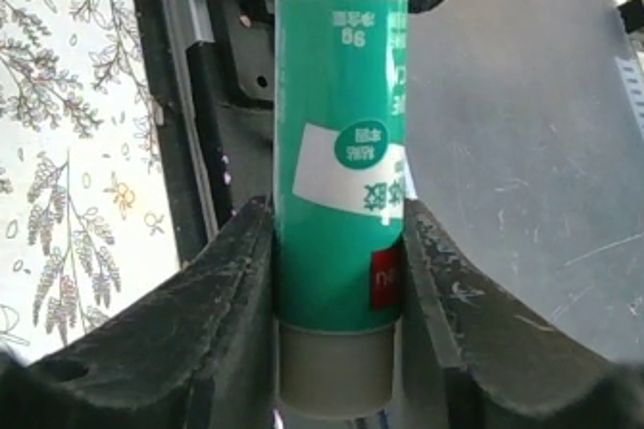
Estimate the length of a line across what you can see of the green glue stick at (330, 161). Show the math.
Real size ≈ 1.8 cm
Edges: (275, 160), (403, 163)
Size in the image = sqrt((403 - 275)^2 + (163 - 160)^2) = 128 px
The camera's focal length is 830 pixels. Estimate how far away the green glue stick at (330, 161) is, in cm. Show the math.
Depth = focal length * real size / size in the image = 830 * 1.8 / 128 = 11.7 cm
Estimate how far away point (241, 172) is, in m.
0.378
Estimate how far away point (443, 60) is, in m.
0.533
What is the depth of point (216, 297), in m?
0.096
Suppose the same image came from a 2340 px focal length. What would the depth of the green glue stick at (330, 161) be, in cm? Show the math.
Depth = focal length * real size / size in the image = 2340 * 1.8 / 128 = 32.9 cm
